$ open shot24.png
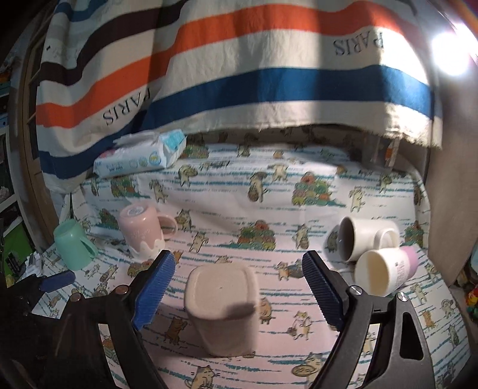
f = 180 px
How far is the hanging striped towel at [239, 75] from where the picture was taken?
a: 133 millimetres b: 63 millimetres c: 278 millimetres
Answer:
c
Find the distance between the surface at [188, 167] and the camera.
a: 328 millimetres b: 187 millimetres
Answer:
a
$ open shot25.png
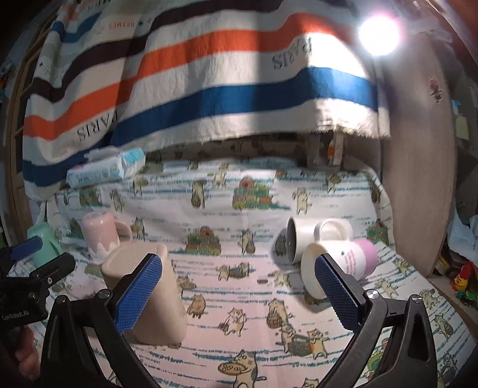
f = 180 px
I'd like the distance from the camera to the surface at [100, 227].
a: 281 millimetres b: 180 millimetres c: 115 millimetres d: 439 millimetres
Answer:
a
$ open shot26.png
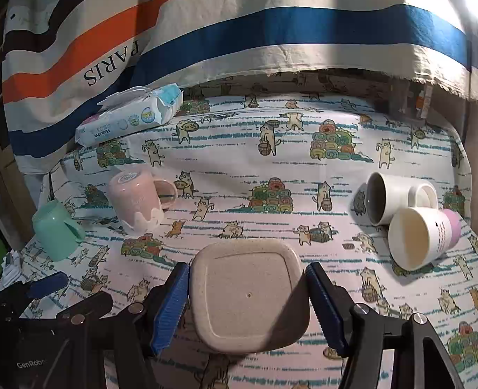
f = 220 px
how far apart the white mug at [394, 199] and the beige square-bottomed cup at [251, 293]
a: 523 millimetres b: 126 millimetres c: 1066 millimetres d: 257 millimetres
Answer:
d
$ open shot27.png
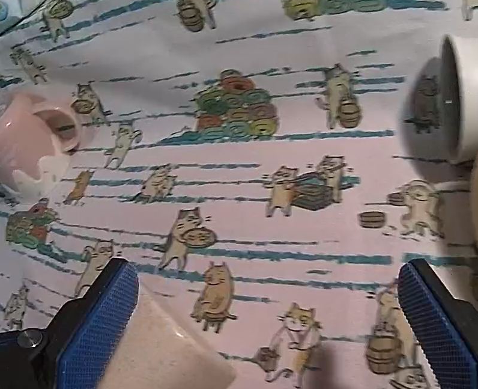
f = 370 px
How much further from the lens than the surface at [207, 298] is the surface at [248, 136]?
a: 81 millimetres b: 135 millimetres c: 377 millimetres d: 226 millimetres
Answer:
a
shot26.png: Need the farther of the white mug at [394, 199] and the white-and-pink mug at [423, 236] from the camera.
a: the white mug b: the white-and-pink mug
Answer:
a
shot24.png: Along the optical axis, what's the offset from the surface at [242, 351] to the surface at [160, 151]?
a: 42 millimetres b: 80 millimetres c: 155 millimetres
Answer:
c
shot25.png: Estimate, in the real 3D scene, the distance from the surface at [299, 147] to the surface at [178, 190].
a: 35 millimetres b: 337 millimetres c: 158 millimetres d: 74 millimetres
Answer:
b
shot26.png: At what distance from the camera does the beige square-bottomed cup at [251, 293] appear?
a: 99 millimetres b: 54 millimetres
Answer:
a
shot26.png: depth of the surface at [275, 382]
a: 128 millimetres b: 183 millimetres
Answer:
a
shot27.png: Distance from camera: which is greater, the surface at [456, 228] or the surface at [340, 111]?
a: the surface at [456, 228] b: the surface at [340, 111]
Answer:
b
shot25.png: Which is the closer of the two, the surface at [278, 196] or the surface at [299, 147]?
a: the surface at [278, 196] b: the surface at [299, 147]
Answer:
a
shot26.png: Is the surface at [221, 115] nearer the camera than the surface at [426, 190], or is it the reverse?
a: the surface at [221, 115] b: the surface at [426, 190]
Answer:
b
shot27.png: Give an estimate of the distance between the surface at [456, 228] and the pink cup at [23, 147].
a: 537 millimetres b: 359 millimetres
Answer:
b
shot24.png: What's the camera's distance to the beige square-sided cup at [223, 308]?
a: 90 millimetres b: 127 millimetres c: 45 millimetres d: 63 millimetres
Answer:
b
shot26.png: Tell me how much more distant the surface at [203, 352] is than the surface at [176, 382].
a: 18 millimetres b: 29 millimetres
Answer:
b
